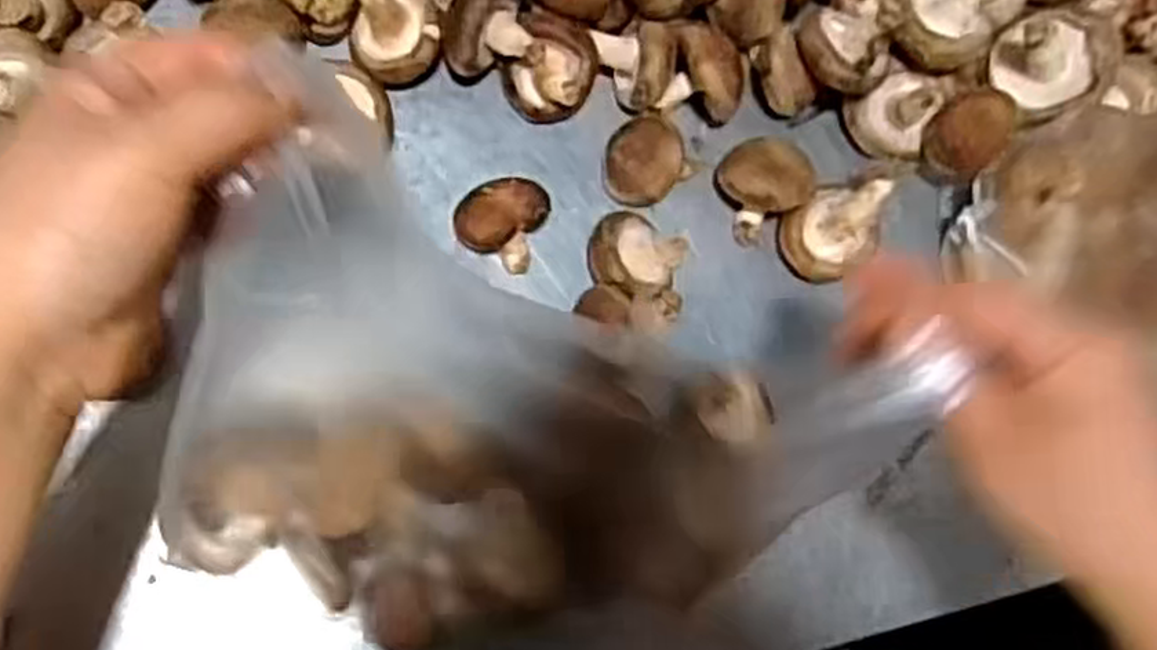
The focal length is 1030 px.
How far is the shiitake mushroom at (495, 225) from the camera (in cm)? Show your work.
Opposite edges: (537, 182), (504, 269)
Physical size ≈ 4.3 cm
Apparent size = √((537 - 504)² + (269 - 182)²) = 93 px
Distance = focal length · physical size / apparent size = 1030 · 4.3 / 93 = 47.6 cm
